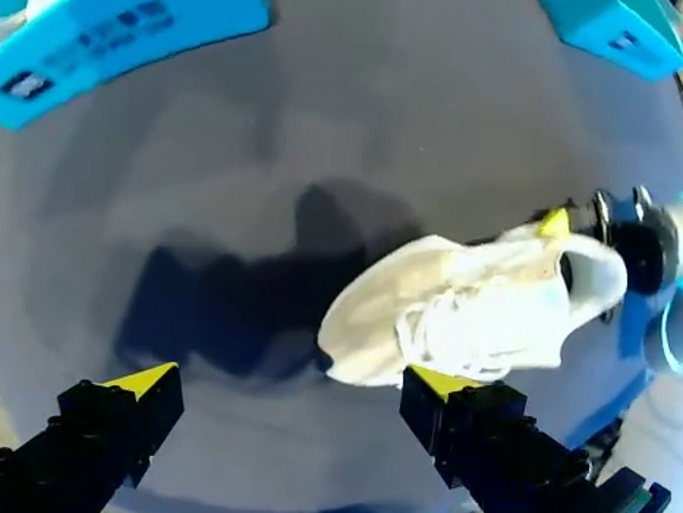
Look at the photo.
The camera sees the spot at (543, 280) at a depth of 18.1 centimetres.
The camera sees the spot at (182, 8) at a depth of 16.9 centimetres.
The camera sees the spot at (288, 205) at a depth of 26.5 centimetres.
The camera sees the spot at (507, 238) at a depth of 28.4 centimetres.
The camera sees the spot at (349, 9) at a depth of 24.8 centimetres.
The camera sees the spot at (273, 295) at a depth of 27.3 centimetres.
